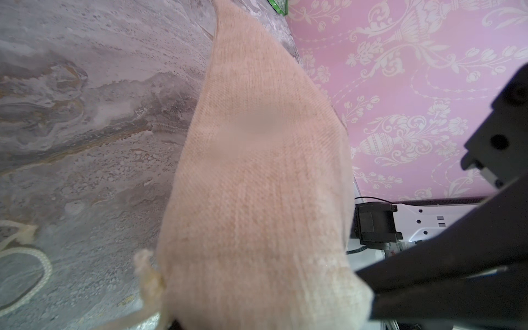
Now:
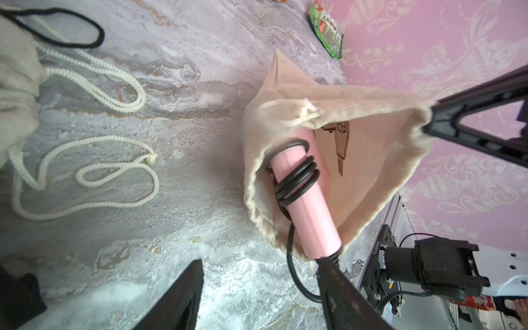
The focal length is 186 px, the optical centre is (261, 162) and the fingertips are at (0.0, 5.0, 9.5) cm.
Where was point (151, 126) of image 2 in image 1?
[12, 184]
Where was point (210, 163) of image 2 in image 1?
[129, 201]
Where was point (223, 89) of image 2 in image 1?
[131, 91]
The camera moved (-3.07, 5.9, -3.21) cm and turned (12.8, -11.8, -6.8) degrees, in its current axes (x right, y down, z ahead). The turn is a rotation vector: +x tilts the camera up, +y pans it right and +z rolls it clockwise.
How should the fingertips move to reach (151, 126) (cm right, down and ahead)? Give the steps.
Same point in image 1: (12, 184)
Lens distortion: small
Corrected for the turn = (12, 184) rotated by (-12.8, 11.8, 6.8) degrees = (89, 196)
Parallax in y = 196 - 126 = 70 px
Pixels from centre = 196 - 162 = 34 px
Depth = (focal length * move down - pixels from centre * move ahead) / parallax = (186 * 5.9 - 34 * (-3.21)) / 70 = (1097.4 - (-109.14)) / 70 = 1206.54 / 70 = 17.2 cm
Right of the camera ~ -10.2 cm
Down from the camera ~ -3.1 cm
From the fingertips = (right, down, depth) - fingertips = (-10.2, -3.1, 17.2) - (0.0, 5.0, 9.5) = (-10.2, -8.1, 7.7) cm
If I closed now, would that point be between the fingertips? no
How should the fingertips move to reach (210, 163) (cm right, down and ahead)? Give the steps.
Same point in image 1: (129, 201)
Lens distortion: small
Corrected for the turn = (129, 201) rotated by (-12.8, 11.8, 6.8) degrees = (168, 226)
Parallax in y = 226 - 163 = 63 px
Pixels from centre = 226 - 162 = 64 px
Depth = (focal length * move down - pixels from centre * move ahead) / parallax = (186 * 5.9 - 64 * (-3.21)) / 63 = (1097.4 - (-205.44)) / 63 = 1302.84 / 63 = 20.7 cm
Right of the camera = (x - centre x) * depth / focal length = (210 - 261) * 20.7 / 186 = -5.7 cm
Down from the camera = (y - centre y) * depth / focal length = (163 - 162) * 20.7 / 186 = 0.1 cm
From the fingertips = (right, down, depth) - fingertips = (-5.7, 0.1, 20.7) - (0.0, 5.0, 9.5) = (-5.7, -4.9, 11.2) cm
If I closed now, would that point be between the fingertips? no
